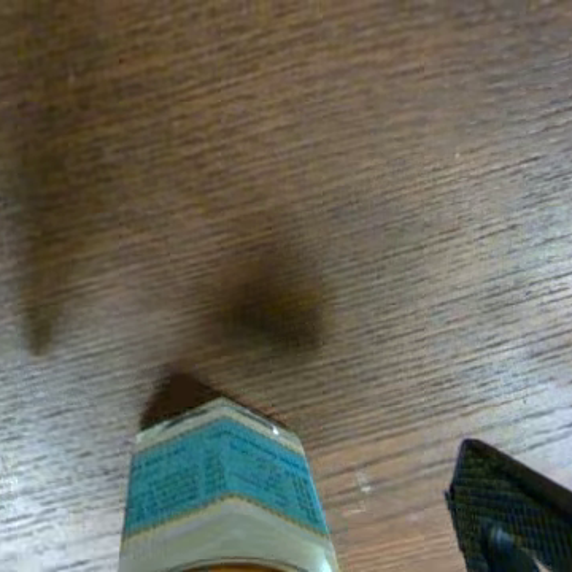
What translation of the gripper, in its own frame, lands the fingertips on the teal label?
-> 0 mm right, 1 mm up, 1 mm forward.
